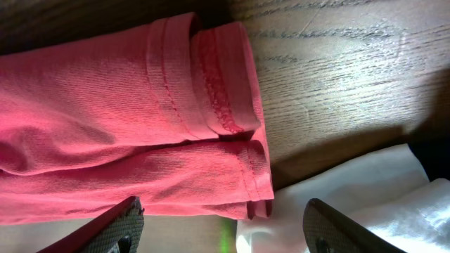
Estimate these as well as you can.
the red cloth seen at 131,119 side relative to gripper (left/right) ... left
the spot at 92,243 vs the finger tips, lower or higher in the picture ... lower
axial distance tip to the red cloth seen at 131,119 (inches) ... 0.4
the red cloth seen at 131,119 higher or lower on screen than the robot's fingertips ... higher
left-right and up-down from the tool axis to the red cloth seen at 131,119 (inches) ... left 1.4 and up 1.4
